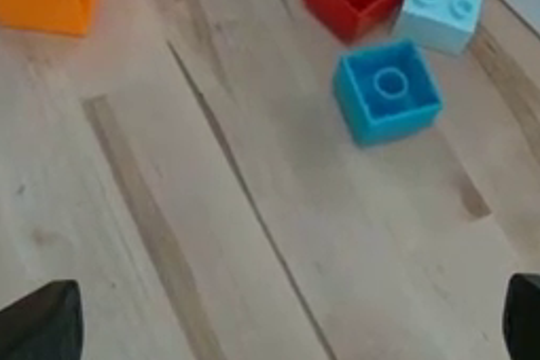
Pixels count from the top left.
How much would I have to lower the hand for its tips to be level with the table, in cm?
I'd estimate 14.4 cm.

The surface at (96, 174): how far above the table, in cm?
Its height is 0.0 cm.

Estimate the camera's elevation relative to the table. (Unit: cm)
The camera is at 25.1 cm.

